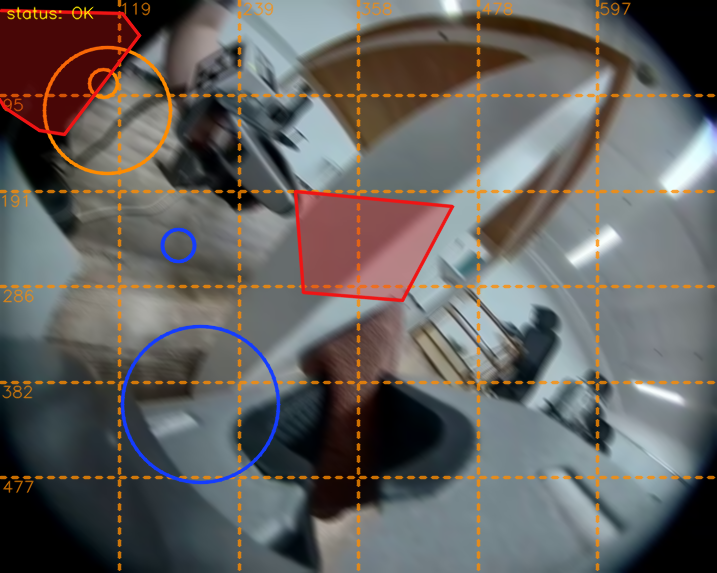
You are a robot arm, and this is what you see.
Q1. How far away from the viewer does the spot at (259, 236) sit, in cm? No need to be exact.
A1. Around 61 cm.

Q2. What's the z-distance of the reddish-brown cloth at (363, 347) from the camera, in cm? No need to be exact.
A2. Around 10 cm.

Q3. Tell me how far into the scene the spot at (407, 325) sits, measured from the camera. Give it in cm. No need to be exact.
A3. Around 73 cm.

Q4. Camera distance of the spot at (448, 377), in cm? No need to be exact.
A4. Around 122 cm.

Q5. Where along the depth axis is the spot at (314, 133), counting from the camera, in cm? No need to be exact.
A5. Around 226 cm.

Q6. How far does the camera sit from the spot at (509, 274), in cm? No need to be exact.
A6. Around 306 cm.

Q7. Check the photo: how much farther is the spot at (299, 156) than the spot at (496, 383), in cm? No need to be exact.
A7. Around 143 cm.

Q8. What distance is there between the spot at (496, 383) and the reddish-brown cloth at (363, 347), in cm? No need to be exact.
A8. Around 164 cm.

